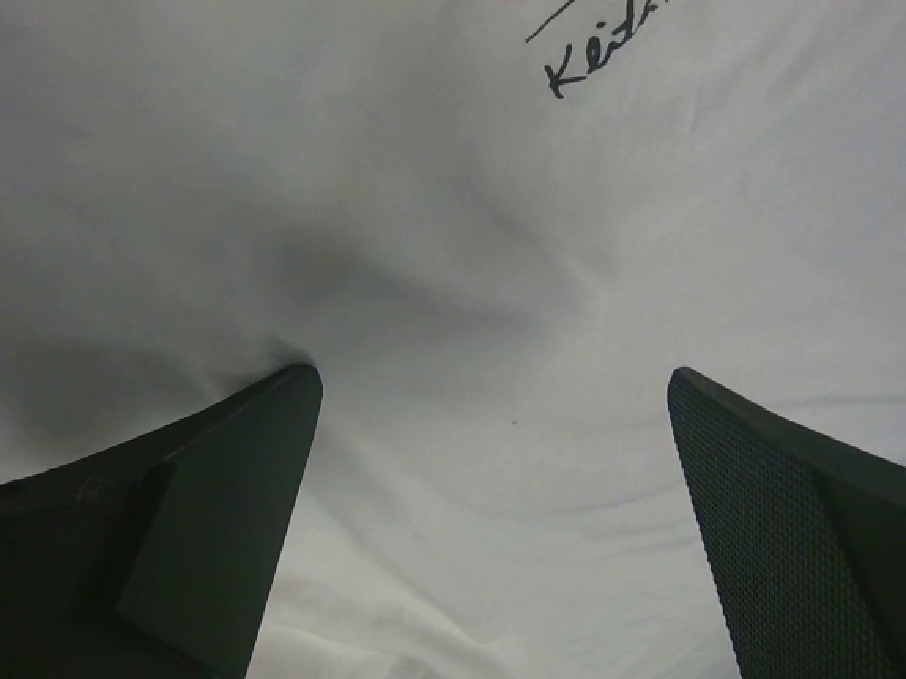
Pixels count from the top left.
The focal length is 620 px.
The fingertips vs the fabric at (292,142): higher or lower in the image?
Lower

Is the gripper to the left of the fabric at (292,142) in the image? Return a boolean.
False

